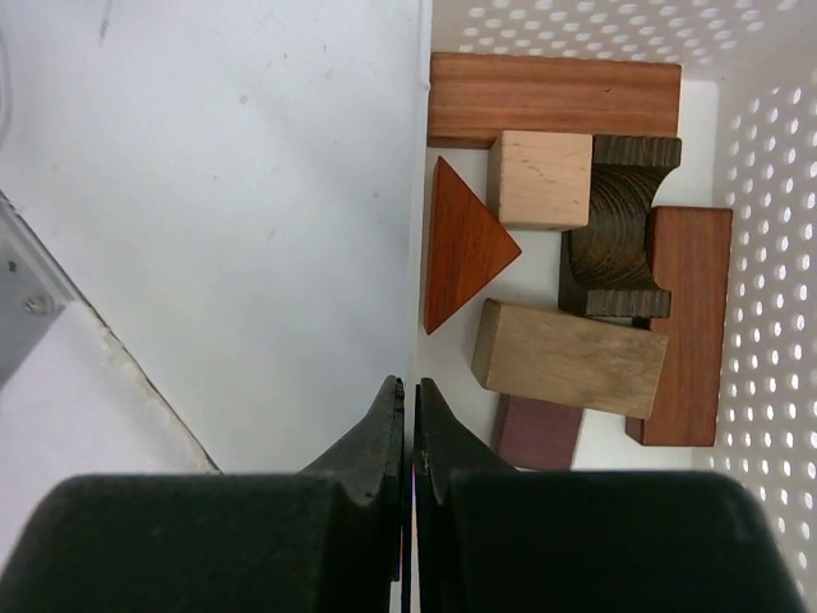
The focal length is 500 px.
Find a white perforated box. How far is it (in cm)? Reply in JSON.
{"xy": [744, 51], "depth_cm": 18.0}
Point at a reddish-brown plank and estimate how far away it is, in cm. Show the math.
Pixel: (687, 239)
Opposite edges: (669, 444), (688, 207)
Apparent size = √((688 − 669)² + (444 − 207)²) = 238 px
True size ≈ 9.1 cm
Depth = focal length × true size ÷ apparent size = 500 × 9.1 ÷ 238 = 19.1 cm
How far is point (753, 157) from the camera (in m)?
0.180
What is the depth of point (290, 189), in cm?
24.1
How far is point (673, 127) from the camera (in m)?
0.186
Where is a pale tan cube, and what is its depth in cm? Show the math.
Pixel: (538, 169)
Opposite edges: (536, 228), (541, 133)
Apparent size = √((541 − 536)² + (228 − 133)²) = 95 px
True size ≈ 3.5 cm
Depth = focal length × true size ÷ apparent size = 500 × 3.5 ÷ 95 = 18.4 cm
